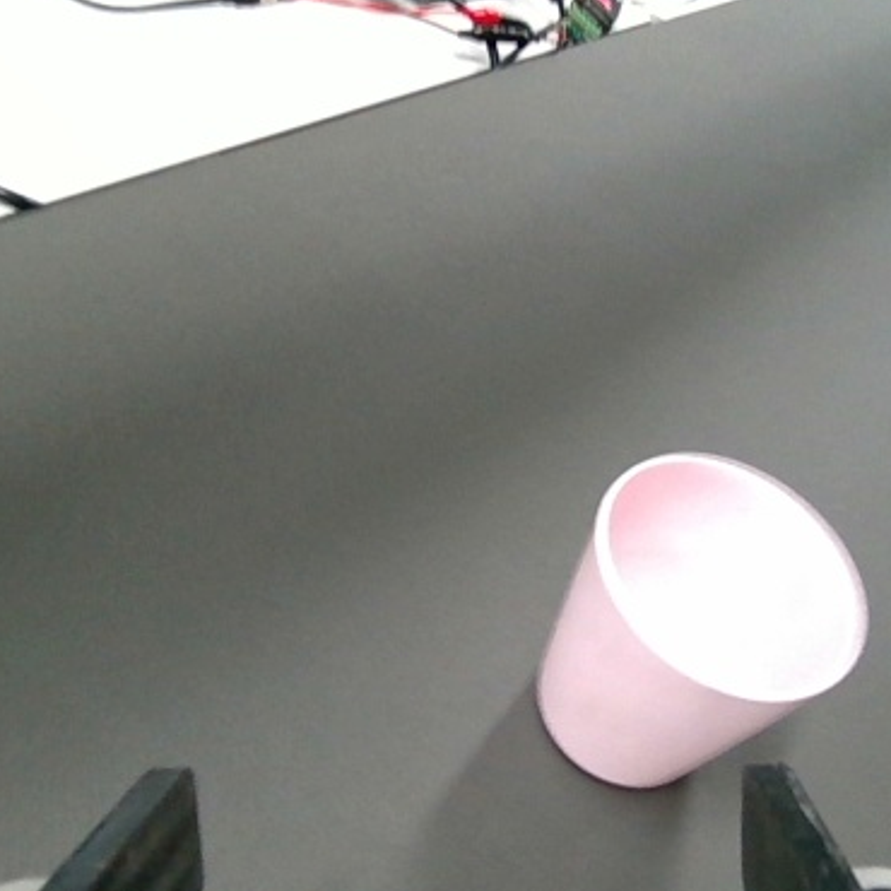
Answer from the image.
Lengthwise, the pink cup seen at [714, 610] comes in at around 3.9 inches.
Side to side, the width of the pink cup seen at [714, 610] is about 2.7 inches.
